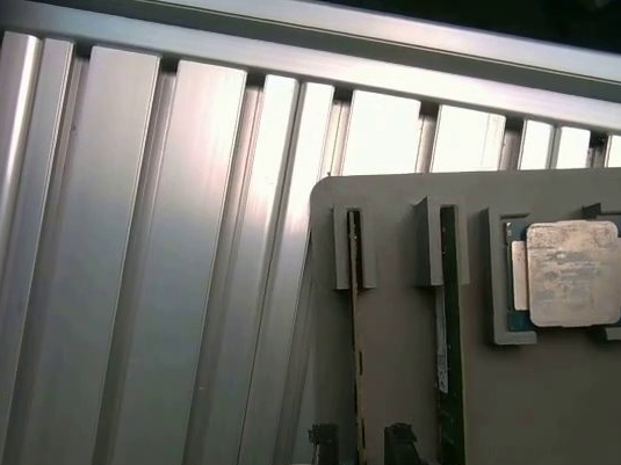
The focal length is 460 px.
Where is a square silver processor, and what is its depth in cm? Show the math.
Location: (578, 258)
Edge pixels: (577, 220), (577, 326)
Size in pixels = 326 - 220 = 106 px
Real size ≈ 4.3 cm
Distance = focal length × real size / size in pixels = 460 × 4.3 / 106 = 18.7 cm
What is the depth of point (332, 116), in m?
0.210
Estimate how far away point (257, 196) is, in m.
0.205
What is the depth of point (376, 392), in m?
0.197
